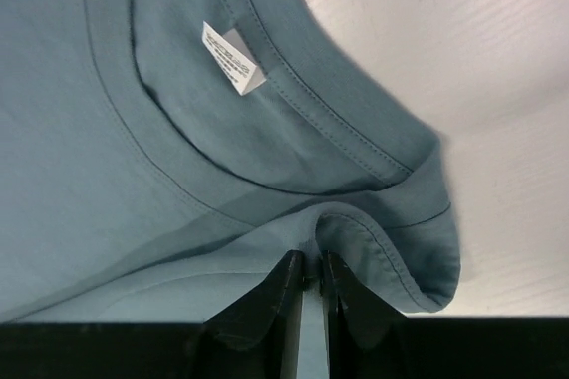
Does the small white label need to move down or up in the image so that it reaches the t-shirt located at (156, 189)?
down
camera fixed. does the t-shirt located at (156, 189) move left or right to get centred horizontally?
right
